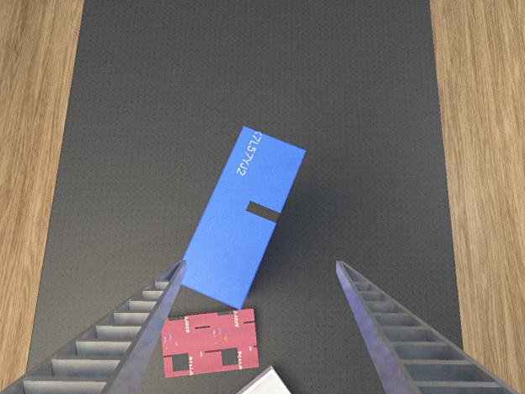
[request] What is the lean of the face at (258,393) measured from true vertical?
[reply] 90 deg
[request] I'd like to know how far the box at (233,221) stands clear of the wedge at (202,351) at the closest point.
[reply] 0.010 meters
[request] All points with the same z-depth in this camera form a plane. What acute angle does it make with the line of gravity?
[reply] 76 deg
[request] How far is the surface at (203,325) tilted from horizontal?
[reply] 12 deg
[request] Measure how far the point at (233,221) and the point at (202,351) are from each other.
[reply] 0.250 meters
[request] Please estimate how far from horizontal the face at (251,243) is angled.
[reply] 0 deg
